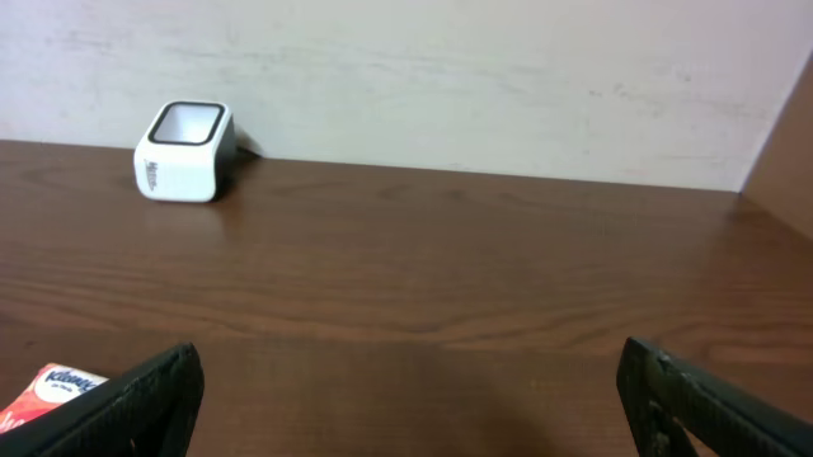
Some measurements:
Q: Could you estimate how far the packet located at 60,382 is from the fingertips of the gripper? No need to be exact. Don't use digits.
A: Twenty-five centimetres
